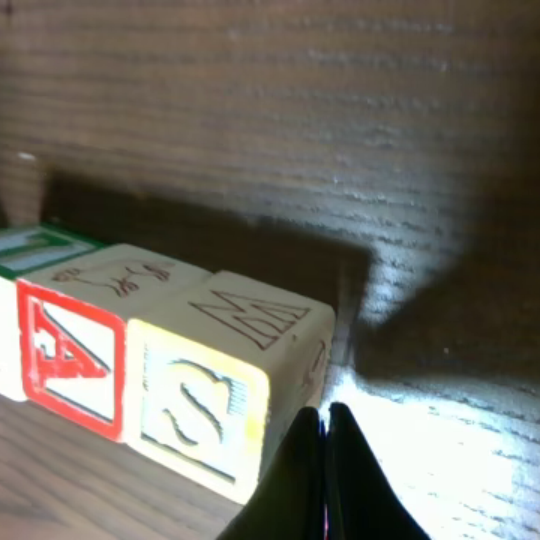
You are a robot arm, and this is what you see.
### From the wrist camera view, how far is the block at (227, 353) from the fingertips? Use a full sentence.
Right now, the block at (227, 353) is 28 millimetres from the gripper tips.

